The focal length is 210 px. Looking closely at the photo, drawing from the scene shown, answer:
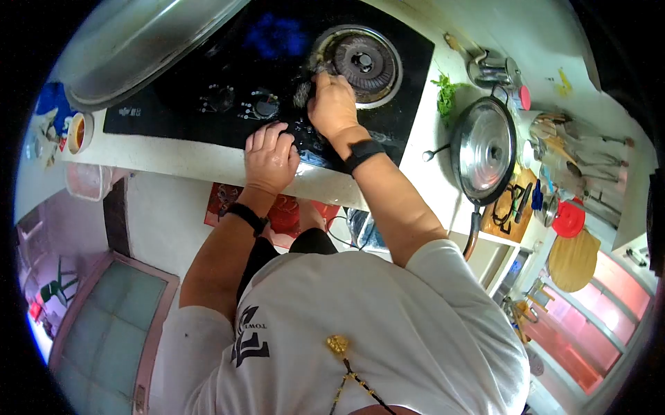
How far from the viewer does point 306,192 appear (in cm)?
45.9

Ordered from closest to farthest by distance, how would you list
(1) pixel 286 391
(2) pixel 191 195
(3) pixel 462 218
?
1. (1) pixel 286 391
2. (3) pixel 462 218
3. (2) pixel 191 195

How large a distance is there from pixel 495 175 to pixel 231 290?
735 millimetres

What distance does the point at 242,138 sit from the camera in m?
0.356

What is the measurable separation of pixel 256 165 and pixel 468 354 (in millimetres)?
408

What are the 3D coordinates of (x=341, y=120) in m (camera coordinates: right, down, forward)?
(0.003, -0.165, 0.315)

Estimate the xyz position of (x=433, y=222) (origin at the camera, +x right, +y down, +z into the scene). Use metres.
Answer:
(0.135, -0.001, 0.286)

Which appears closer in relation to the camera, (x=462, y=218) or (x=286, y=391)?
(x=286, y=391)

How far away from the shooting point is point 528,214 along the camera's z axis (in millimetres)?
805

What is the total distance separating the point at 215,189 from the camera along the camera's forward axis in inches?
41.19

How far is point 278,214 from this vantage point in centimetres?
119.9

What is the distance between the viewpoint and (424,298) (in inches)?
7.81

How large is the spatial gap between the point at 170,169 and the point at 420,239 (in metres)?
0.488

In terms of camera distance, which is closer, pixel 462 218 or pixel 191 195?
pixel 462 218

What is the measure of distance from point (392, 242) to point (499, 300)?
1702 mm

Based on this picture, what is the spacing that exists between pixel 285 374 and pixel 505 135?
76.7 centimetres

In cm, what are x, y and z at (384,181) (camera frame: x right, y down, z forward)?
(6.3, -5.7, 29.1)

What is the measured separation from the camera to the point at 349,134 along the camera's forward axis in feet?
1.045

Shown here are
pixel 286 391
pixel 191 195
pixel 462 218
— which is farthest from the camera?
pixel 191 195

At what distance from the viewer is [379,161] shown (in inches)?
11.99

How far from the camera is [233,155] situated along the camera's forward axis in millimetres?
368

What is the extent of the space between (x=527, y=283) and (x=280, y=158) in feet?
6.364
